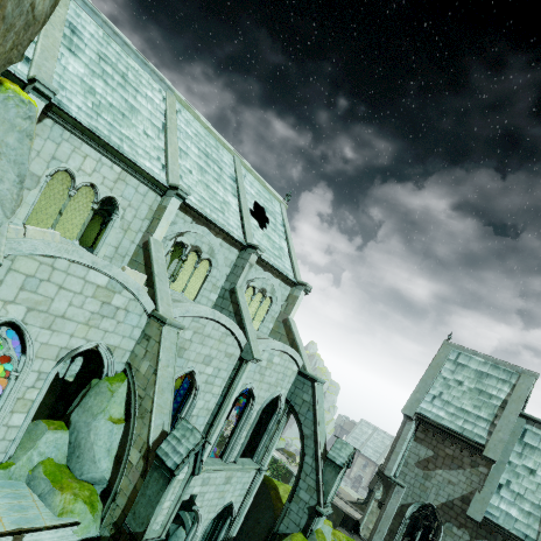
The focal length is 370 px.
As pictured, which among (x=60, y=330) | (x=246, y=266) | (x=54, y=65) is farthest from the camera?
(x=246, y=266)

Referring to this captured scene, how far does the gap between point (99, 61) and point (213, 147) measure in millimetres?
7718

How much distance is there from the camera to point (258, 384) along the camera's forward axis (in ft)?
66.2

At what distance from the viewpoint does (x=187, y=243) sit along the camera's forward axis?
18779 millimetres

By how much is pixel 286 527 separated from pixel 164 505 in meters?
11.9

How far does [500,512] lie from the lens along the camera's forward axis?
61.8 feet

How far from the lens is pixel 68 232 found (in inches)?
928

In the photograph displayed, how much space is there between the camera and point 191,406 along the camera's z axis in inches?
661

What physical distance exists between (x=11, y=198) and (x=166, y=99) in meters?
15.4

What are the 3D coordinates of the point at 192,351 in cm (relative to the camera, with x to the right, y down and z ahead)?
(-344, 363, 1620)

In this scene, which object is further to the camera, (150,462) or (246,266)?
(246,266)

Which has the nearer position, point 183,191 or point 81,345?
point 81,345

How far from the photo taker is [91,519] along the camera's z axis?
11.0m

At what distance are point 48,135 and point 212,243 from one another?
8648mm

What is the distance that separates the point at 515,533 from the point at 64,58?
29682 millimetres

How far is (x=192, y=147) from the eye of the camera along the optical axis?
826 inches

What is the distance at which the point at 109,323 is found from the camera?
12.9 m

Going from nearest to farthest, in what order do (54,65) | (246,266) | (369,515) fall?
(54,65)
(246,266)
(369,515)

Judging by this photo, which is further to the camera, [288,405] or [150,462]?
[288,405]

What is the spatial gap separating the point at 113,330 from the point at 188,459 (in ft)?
17.6

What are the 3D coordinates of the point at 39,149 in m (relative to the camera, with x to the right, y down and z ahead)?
(-8.06, -4.13, 13.28)

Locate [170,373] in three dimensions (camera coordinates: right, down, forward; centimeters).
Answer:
(-356, 371, 1299)

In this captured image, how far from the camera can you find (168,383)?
503 inches
